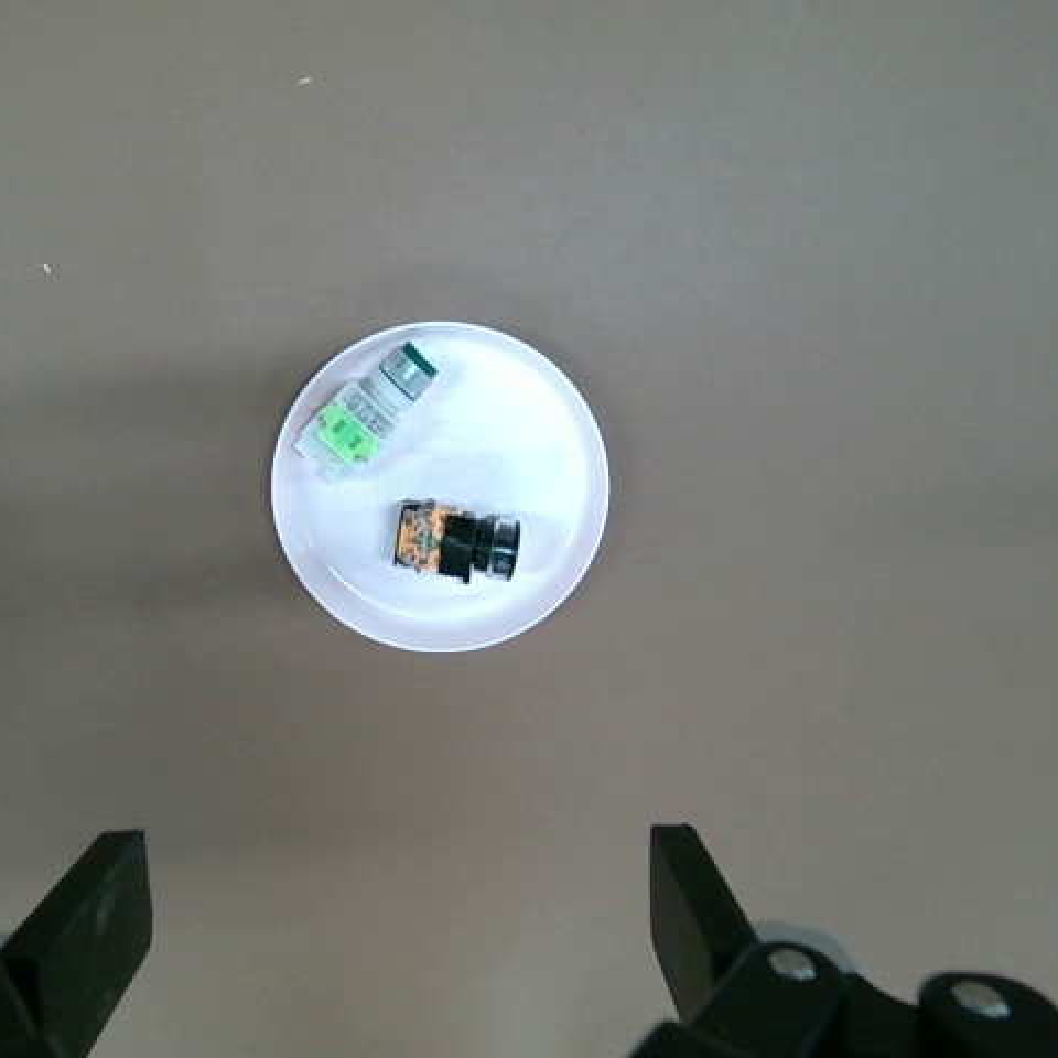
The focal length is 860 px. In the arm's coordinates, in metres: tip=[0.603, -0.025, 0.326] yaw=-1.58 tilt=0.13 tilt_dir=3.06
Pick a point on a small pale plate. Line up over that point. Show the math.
Small pale plate: pixel (560, 441)
Going straight down, the gripper lands at: (433, 503)
Offset right in the picture ≈ 0.071 m
Offset up in the picture ≈ 0.032 m
Picture right, in the arm's axes = (cos(yaw), sin(yaw)) = (cos(-1.58), sin(-1.58)) = (-0.009, -1.000)
Picture up, in the arm's axes = (-sin(yaw), cos(yaw)) = (1.000, -0.009)
Move = offset right * picture right + offset up * picture up = 0.071 * (-0.009, -1.000) + 0.032 * (1.000, -0.009) = (0.031, -0.071) m
New position = tip + move = (0.603, -0.025) + (0.031, -0.071) = (0.634, -0.096) m
Distance to move = sqrt(0.031^2 + (-0.071)^2) = 0.077 m
Lined up to begin with (within 0.02 m)? 0.077 >= 0.02, so no
